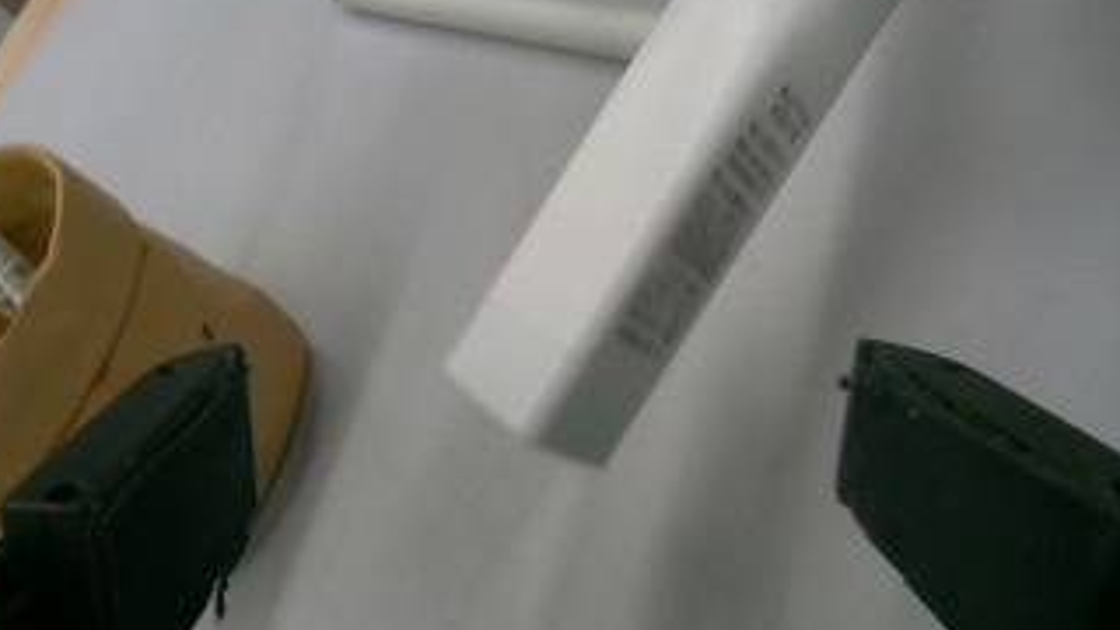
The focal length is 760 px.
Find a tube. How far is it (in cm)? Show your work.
Pixel: (638, 236)
Edges: (596, 119), (758, 223)
Size in pixels = sqrt((758 - 596)^2 + (223 - 119)^2) = 193 px
Actual size: about 2.4 cm
Depth = focal length * actual size / size in pixels = 760 * 2.4 / 193 = 9.5 cm
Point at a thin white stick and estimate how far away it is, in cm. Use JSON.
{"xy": [498, 12], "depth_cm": 21.1}
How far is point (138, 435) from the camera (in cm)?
7.4
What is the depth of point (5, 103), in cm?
36.0
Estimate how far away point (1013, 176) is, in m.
0.14
